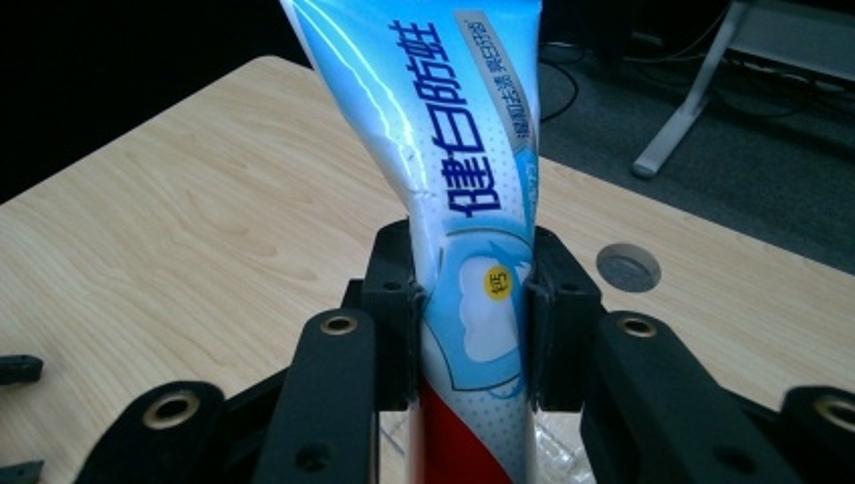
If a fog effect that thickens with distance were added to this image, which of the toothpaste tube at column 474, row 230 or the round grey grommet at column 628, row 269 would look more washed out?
the round grey grommet

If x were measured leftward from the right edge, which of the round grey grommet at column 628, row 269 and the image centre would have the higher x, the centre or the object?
the centre

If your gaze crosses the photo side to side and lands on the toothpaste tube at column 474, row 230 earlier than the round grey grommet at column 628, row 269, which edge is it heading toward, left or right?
right

